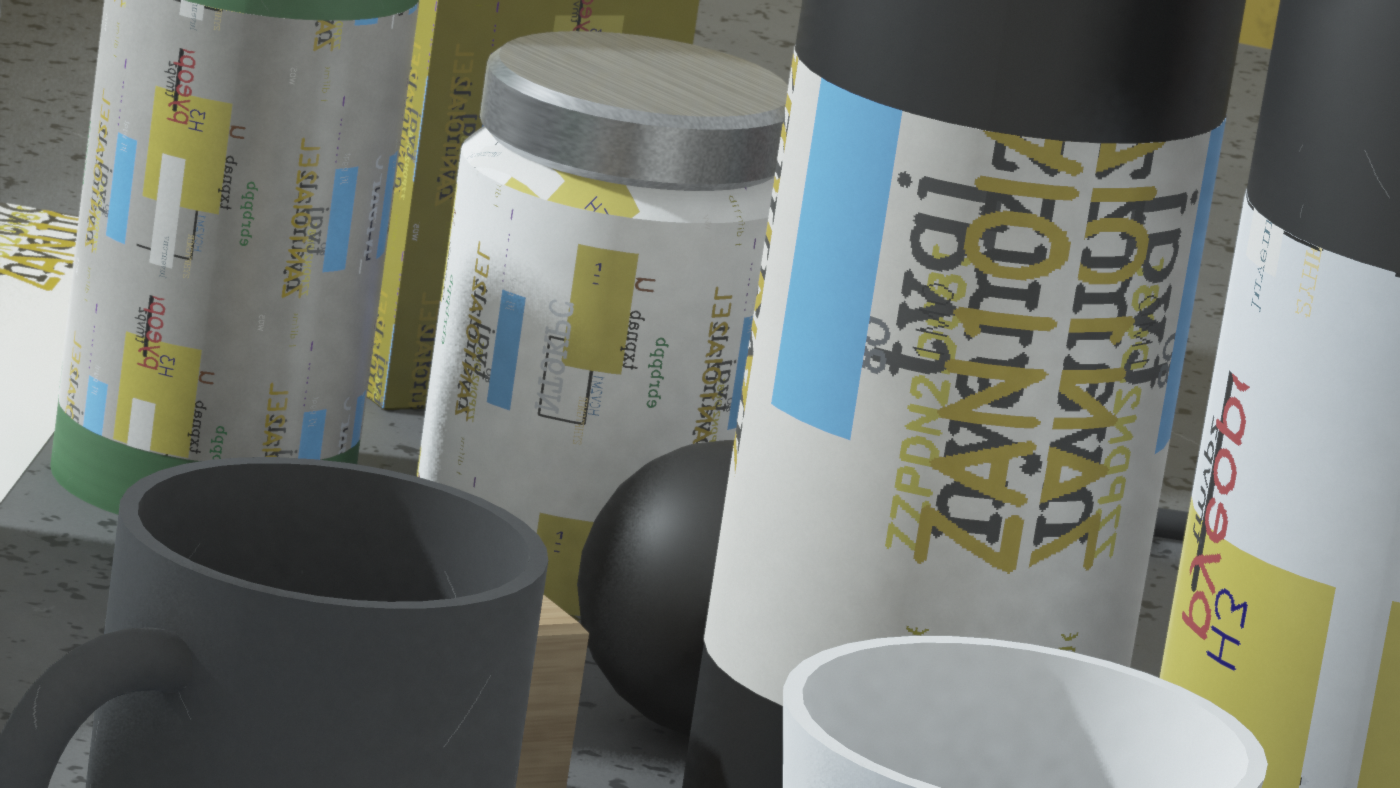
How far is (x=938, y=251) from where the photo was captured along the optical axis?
105.2 centimetres

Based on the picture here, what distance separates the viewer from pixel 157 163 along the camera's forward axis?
4.030ft

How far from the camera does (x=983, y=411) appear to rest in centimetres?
106.0

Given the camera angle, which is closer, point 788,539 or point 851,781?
point 851,781

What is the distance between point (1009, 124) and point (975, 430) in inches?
2.14

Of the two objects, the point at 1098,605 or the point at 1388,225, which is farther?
the point at 1098,605

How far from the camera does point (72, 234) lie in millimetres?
1429

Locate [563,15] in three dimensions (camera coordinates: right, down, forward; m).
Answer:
(-0.029, -0.081, 1.327)

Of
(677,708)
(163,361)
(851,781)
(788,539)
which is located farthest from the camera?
(163,361)

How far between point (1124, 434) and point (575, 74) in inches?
7.09

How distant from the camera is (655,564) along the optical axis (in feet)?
3.77

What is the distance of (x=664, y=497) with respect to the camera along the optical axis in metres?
1.16

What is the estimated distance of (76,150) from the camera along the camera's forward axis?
4.906 ft

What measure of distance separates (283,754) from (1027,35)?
0.18 m

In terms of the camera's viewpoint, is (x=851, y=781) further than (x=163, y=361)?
No

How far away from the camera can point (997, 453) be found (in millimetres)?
1062

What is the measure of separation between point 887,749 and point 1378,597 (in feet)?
0.28

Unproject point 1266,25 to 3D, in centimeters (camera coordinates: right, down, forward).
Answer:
(16.1, -10.5, 176.5)

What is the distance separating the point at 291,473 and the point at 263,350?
20.6 cm

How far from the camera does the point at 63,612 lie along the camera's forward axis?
3.914ft

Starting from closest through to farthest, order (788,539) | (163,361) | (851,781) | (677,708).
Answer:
(851,781)
(788,539)
(677,708)
(163,361)

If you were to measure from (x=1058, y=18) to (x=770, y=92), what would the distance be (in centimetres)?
18.3

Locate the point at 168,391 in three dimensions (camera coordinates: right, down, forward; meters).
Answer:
(-0.106, -0.001, 1.239)
